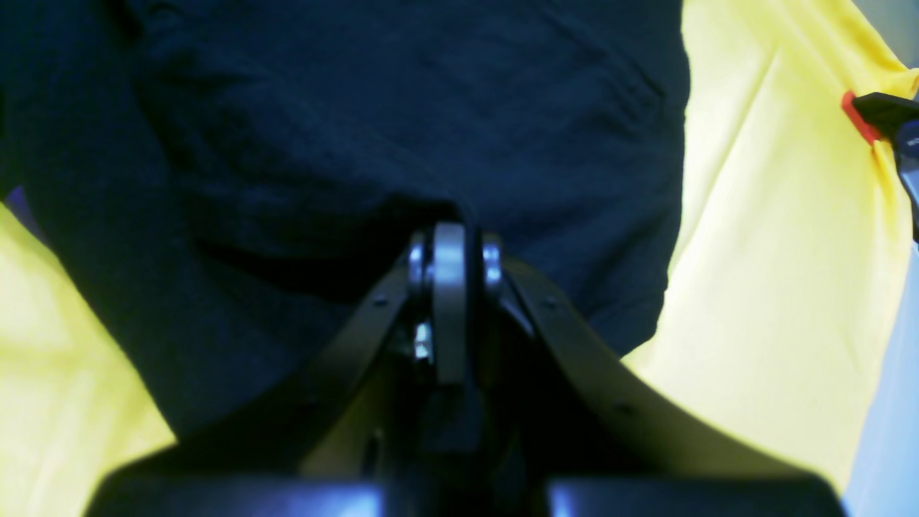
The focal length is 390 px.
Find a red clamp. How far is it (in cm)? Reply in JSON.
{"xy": [855, 114], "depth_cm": 36.3}
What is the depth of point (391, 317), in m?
0.078
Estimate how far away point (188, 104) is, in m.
0.143
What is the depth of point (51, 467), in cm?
12.8
